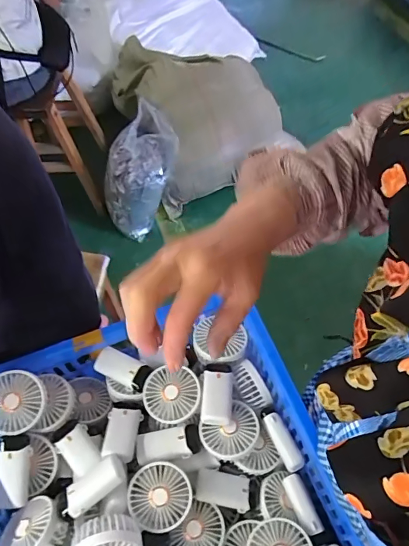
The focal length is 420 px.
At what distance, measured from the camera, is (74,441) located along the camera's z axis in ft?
1.960

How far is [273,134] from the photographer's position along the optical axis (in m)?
1.761

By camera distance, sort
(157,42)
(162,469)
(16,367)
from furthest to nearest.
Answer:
(157,42), (16,367), (162,469)

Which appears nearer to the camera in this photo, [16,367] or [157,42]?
[16,367]

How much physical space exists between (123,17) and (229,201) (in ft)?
3.137

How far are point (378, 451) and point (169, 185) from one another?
1482mm

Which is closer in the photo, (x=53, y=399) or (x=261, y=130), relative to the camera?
(x=53, y=399)

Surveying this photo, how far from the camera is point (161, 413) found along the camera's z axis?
1.999 feet

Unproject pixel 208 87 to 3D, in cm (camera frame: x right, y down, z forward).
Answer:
(1.4, -70.9, 164.1)

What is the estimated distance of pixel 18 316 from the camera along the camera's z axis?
703 mm

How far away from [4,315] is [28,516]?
11.95 inches

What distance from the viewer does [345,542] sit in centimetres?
51.7

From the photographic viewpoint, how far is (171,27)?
2008 mm

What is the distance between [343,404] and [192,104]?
152.4cm

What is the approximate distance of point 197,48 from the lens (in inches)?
81.78

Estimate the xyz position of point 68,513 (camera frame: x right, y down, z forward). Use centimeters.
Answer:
(-17.5, 30.9, 51.9)

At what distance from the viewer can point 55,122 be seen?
1.424 meters

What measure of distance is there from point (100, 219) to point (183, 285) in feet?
4.951

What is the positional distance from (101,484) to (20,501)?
0.124m

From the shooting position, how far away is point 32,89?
1.368 m

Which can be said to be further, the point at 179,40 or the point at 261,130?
the point at 179,40

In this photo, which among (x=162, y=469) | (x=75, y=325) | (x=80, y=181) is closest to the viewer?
(x=162, y=469)

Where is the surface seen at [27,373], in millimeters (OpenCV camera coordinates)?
(-255, 145, 594)
